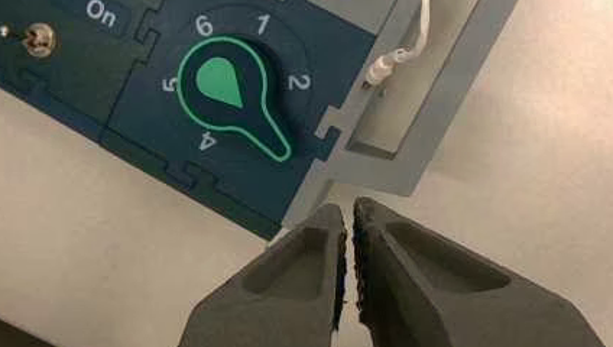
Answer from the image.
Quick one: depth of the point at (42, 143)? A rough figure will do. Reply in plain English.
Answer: The depth at the point at (42, 143) is 41 cm.
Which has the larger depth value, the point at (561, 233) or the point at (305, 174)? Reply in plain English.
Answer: Out of the point at (561, 233) and the point at (305, 174), the one further from the camera is the point at (561, 233).
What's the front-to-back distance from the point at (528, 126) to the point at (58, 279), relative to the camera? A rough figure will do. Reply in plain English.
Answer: The depth of the point at (58, 279) exceeds that of the point at (528, 126) by 9 cm.
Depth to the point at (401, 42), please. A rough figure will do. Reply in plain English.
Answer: Along the camera's viewing axis, the point at (401, 42) is 28 cm out.
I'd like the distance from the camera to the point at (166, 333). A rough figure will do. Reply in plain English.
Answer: Judging by eye, the point at (166, 333) is 42 cm from the camera.
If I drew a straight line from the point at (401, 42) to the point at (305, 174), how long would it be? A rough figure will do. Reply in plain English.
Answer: The Euclidean distance from the point at (401, 42) to the point at (305, 174) measures 8 cm.
